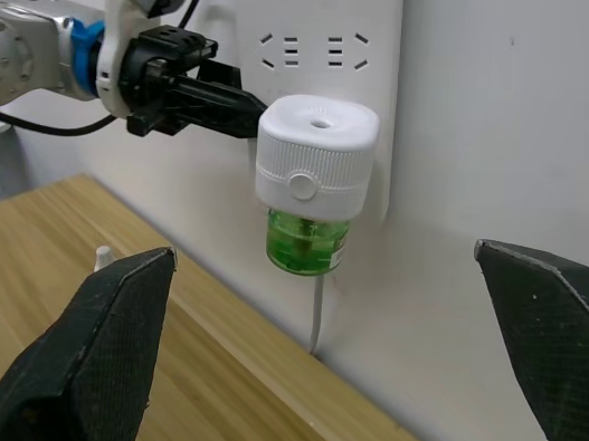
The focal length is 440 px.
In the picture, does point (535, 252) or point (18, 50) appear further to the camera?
point (18, 50)

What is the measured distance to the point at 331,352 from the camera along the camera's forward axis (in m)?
0.459

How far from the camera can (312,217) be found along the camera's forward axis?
21.2 centimetres

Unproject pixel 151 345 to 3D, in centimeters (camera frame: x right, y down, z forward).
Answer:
(-2.9, 2.5, 8.7)

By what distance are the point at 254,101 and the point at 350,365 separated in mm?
303

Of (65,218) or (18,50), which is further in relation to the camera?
(65,218)

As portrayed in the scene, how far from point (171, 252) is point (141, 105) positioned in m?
0.197

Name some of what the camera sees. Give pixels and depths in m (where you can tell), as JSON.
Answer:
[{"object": "mosquito repellent heater", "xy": [316, 160], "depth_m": 0.195}, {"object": "thin white cord", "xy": [317, 320]}, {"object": "green liquid bottle", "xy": [307, 241], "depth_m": 0.227}]

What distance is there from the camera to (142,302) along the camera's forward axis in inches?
3.25

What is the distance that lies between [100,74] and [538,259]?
10.30 inches

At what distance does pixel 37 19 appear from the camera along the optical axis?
256 mm

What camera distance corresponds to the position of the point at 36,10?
0.261 m

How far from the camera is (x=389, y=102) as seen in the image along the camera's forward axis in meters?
0.245

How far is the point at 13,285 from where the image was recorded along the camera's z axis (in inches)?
20.27

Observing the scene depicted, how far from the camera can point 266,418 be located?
38.4cm

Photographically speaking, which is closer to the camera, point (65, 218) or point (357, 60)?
point (357, 60)

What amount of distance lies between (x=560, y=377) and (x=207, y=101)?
23.2cm

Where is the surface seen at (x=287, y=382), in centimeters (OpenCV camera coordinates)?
(-0.7, 15.3, 41.5)
